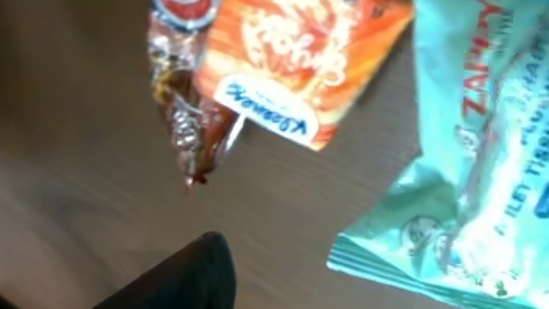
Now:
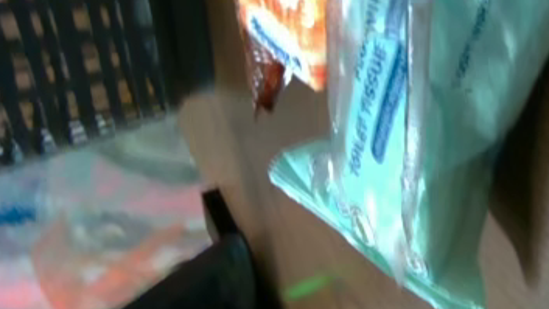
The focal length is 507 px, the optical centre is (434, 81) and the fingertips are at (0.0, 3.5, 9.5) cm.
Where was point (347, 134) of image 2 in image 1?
[490, 198]
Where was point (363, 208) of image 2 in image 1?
[506, 266]
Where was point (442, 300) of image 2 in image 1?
out of view
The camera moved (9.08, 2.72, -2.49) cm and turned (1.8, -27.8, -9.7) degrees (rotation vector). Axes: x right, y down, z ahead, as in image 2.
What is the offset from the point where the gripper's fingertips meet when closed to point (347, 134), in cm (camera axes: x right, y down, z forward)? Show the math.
Same point in image 1: (490, 198)
Lens distortion: small
With the camera's turn undone = (490, 198) rotated by (-1.8, 27.8, 9.7) degrees = (749, 272)
Disparity in x = 749 − 347 = 402 px
Pixels from centre = 749 − 434 = 315 px
Depth = (focal length × move right − pixels from centre × move ahead) ÷ disparity = (507 × 9.08 − 315 × (-2.49)) ÷ 402 = (4603.56 − (-784.35)) ÷ 402 = 5387.91 ÷ 402 = 13.4 cm
Right of the camera = (x − centre x) × depth ÷ focal length = (347 − 434) × 13.4 ÷ 507 = -2.3 cm
Down from the camera = (y − centre y) × depth ÷ focal length = (134 − 81) × 13.4 ÷ 507 = 1.4 cm
Offset = (right, down, depth) − fingertips = (-2.3, 1.4, 13.4) − (0.0, 3.5, 9.5) = (-2.3, -2.1, 3.9) cm
Between the fingers? no
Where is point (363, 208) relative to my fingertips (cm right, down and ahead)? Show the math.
Same point in image 1: (506, 266)
Lens distortion: small
With the camera's turn undone = (506, 266) rotated by (-1.8, 27.8, 9.7) degrees = (757, 360)
Disparity in x = 757 − 363 = 394 px
Pixels from centre = 757 − 434 = 323 px
Depth = (focal length × move right − pixels from centre × move ahead) ÷ disparity = (507 × 9.08 − 323 × (-2.49)) ÷ 394 = (4603.56 − (-804.27)) ÷ 394 = 5407.83 ÷ 394 = 13.7 cm
Right of the camera = (x − centre x) × depth ÷ focal length = (363 − 434) × 13.7 ÷ 507 = -1.9 cm
Down from the camera = (y − centre y) × depth ÷ focal length = (208 − 81) × 13.7 ÷ 507 = 3.4 cm
Offset = (right, down, depth) − fingertips = (-1.9, 3.4, 13.7) − (0.0, 3.5, 9.5) = (-1.9, -0.1, 4.2) cm
Between the fingers? no
